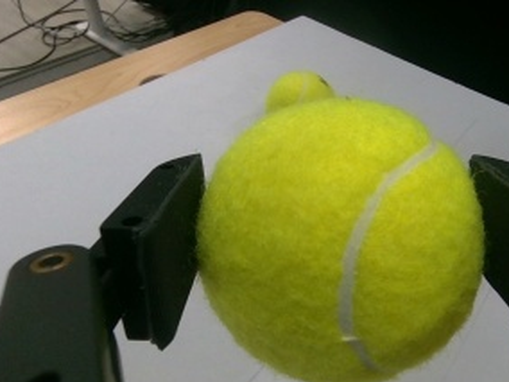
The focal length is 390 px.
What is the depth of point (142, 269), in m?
0.071
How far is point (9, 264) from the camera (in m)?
0.261
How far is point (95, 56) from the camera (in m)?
1.760
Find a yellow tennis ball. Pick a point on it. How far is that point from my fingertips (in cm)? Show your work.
Where the fingertips would meet: pixel (326, 198), depth ≈ 10.8 cm
Yellow tennis ball: pixel (339, 232), depth ≈ 6.0 cm
Ahead = object depth − fingertip depth = 6.0 − 10.8 = -4.8 cm
Right of the fingertips ≈ 0.0 cm
Down from the fingertips ≈ 0.7 cm
Total distance = √(ahead² + right² + down²) = √((-4.8)² + 0.0² + 0.7²) = 4.9 cm
